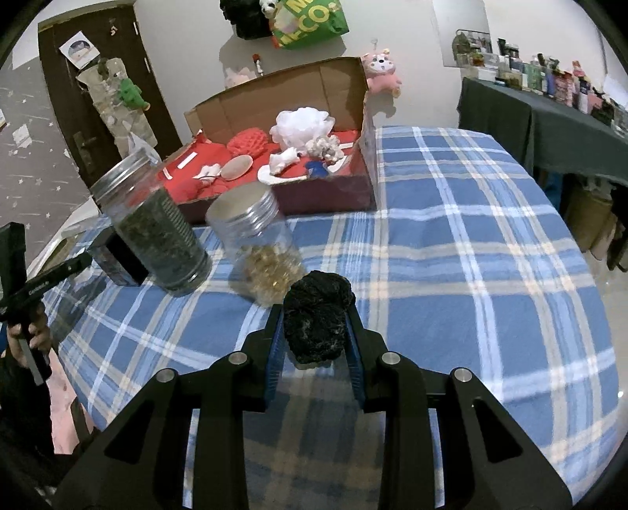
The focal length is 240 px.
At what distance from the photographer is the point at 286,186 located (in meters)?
0.20

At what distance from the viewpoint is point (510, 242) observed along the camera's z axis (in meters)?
0.14

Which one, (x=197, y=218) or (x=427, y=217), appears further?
(x=197, y=218)

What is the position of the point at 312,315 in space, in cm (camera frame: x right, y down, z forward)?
(0.0, 2.8, 10.3)

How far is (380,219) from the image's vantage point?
20.3 cm

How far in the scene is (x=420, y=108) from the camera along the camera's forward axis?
3.322 ft

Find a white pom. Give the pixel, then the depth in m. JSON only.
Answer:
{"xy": [301, 122], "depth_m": 0.325}

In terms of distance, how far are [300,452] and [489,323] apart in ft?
0.41

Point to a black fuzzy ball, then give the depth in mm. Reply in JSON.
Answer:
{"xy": [317, 316], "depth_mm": 101}

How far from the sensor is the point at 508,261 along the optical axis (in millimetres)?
133

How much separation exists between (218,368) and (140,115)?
1695 mm

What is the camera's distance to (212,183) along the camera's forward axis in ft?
1.20

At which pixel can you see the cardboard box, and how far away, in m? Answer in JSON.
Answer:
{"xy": [326, 192], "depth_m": 0.205}

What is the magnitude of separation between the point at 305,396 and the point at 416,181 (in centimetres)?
22.6

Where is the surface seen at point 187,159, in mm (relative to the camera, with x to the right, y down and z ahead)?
(-249, -183, 416)

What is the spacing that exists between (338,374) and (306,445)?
0.144 feet

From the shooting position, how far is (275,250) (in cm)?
13.6

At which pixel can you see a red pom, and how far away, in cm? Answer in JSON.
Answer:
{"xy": [247, 142], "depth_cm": 36.9}

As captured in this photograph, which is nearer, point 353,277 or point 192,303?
point 353,277

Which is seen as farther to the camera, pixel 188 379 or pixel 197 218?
pixel 197 218

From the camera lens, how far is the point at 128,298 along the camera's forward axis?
0.21 meters
